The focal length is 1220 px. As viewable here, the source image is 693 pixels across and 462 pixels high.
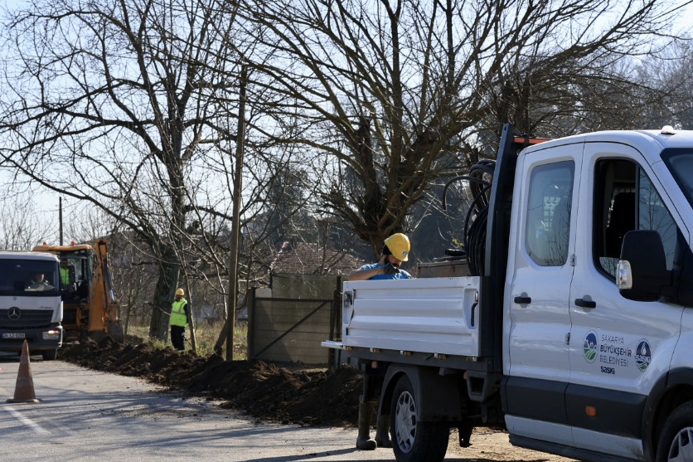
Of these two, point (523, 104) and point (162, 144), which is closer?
point (523, 104)

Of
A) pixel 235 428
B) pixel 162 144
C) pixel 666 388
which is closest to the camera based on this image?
pixel 666 388

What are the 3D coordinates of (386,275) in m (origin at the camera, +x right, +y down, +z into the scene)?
(0.40, 0.45, 12.16)

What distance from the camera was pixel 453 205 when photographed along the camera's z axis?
117 feet

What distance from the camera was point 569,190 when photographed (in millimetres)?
8239

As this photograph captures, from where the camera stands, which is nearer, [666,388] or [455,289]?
[666,388]

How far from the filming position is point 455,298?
9319 mm

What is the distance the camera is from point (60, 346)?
3197 centimetres

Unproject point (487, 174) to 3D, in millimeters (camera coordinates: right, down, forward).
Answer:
(1186, -476, 10268)

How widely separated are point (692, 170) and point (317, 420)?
8.13 metres

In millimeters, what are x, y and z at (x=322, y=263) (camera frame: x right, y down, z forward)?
(-632, 850, 32288)

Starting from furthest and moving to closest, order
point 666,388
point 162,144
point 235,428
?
point 162,144 > point 235,428 > point 666,388

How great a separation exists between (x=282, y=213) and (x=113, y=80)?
35.8 feet

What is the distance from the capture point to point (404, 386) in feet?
34.5

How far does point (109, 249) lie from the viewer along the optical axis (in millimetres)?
37476

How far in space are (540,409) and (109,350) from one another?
22.5m

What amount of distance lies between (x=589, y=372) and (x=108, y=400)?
39.2 ft

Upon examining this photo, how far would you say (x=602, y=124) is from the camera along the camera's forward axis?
19.0 metres

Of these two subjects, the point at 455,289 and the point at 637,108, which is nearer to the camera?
the point at 455,289

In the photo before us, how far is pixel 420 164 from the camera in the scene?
2005 centimetres

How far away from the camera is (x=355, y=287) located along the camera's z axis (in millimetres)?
11453

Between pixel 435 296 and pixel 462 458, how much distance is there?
7.77 ft

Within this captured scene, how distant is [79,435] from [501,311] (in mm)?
6225
